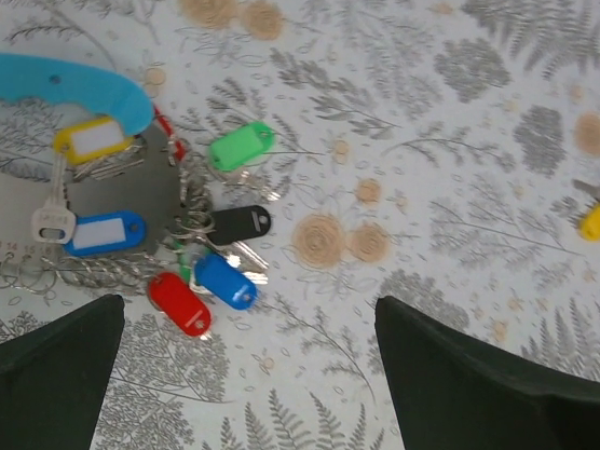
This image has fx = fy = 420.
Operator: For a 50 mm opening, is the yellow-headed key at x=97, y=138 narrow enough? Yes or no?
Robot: yes
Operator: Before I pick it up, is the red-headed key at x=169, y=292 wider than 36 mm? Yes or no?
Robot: no
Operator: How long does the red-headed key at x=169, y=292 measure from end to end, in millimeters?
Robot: 49 mm
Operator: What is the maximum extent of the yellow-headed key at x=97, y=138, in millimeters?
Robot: 41 mm
